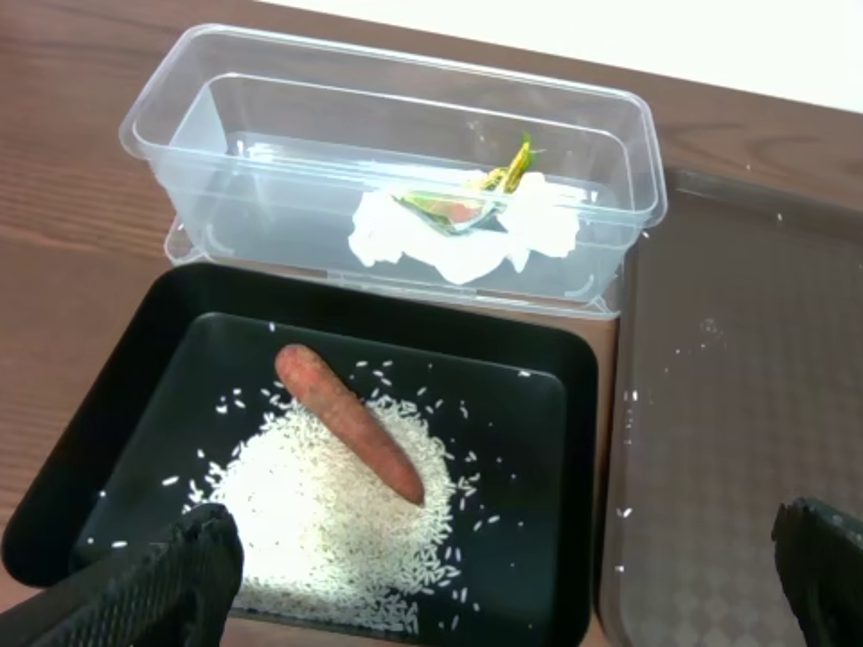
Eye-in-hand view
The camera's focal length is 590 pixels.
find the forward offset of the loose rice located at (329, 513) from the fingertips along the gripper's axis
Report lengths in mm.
171 millimetres.
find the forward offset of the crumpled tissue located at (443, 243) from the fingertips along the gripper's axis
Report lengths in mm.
302 millimetres.
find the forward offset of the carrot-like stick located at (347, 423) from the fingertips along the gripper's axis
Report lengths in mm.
196 millimetres.
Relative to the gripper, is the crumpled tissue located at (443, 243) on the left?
Yes.
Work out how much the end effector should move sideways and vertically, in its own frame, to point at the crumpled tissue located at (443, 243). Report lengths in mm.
Left: 41 millimetres and down: 51 millimetres.
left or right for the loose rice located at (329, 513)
Left.
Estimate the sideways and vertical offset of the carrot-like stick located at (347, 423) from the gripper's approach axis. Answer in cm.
Left: 8.6 centimetres and down: 12.0 centimetres.
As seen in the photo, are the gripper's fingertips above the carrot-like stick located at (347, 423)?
No.
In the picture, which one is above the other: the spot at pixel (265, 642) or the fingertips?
The fingertips.
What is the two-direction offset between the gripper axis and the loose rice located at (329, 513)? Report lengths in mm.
Left: 96 millimetres and down: 162 millimetres.
